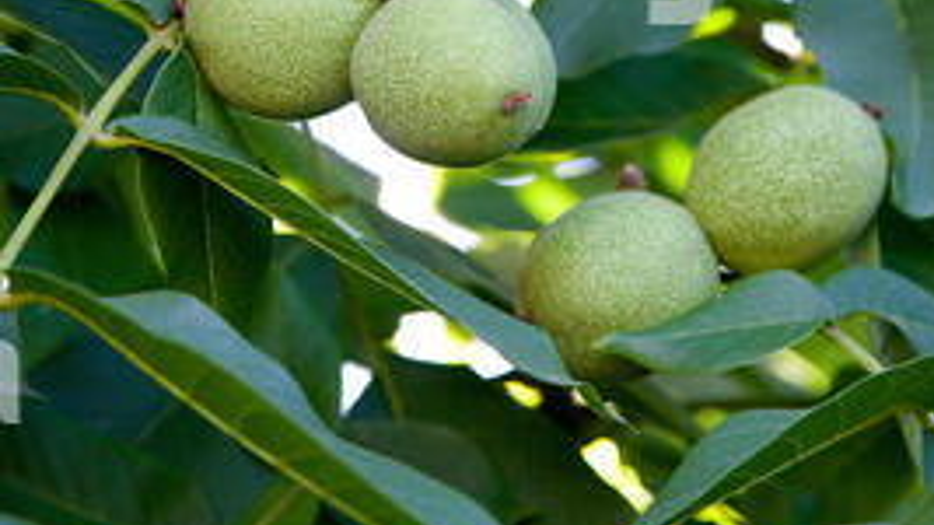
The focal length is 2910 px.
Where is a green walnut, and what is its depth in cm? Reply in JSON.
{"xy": [453, 75], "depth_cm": 63.5}
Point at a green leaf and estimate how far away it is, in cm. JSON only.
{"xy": [351, 239], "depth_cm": 59.3}
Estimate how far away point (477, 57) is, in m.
0.639
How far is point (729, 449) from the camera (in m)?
0.586
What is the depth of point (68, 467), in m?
0.720
